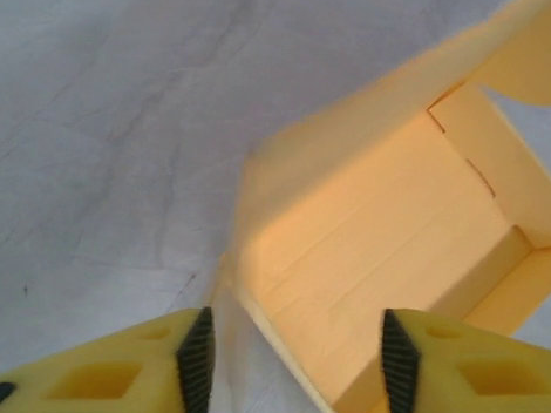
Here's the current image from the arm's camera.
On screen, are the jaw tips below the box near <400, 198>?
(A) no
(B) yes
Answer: (B)
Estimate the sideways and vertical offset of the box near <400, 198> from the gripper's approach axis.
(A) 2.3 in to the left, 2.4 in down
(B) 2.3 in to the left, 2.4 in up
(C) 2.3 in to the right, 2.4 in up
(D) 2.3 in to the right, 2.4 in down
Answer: (D)
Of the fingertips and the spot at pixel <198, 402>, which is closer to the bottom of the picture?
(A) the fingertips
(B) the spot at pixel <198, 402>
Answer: (B)
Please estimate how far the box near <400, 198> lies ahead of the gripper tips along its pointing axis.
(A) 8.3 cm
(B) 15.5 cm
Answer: (B)
